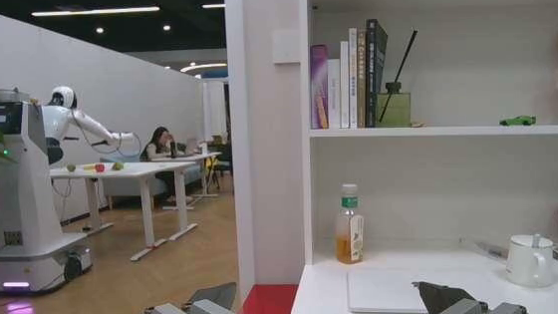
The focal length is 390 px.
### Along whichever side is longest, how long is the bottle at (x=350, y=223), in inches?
Probably 7.9 inches.

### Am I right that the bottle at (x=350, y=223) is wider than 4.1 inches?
no

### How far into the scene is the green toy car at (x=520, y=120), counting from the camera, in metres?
I'd say 0.961 metres.

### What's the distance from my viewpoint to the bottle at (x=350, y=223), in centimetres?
98.5 centimetres or so.

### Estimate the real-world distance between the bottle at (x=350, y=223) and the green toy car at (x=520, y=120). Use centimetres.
approx 49.1 centimetres

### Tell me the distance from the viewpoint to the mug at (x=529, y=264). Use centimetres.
The mug at (x=529, y=264) sits about 83.6 centimetres away.

